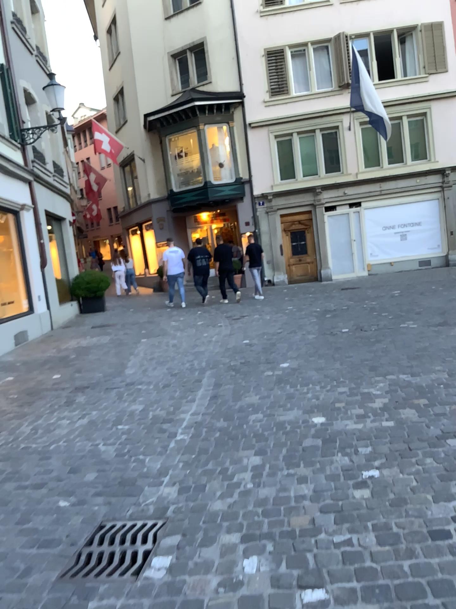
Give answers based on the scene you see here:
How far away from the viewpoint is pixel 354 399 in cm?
389

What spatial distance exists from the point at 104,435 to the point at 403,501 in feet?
7.50

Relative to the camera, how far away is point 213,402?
4.38 meters

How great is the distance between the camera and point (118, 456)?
340cm

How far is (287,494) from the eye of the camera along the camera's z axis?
2578 mm

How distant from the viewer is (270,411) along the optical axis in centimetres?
391

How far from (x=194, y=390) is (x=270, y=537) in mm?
2667

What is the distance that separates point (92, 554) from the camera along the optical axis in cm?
235

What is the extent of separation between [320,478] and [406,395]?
1.44 meters

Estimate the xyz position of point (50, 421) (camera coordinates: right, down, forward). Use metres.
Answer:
(-1.50, 1.04, 4.29)

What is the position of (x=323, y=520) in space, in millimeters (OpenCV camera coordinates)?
(436, 1010, 2297)

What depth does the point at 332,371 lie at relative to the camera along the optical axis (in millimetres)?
4809

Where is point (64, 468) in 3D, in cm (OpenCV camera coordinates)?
(-106, 111, 330)

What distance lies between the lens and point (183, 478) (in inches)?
116

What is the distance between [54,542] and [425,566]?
168 cm

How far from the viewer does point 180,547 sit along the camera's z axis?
7.48 feet
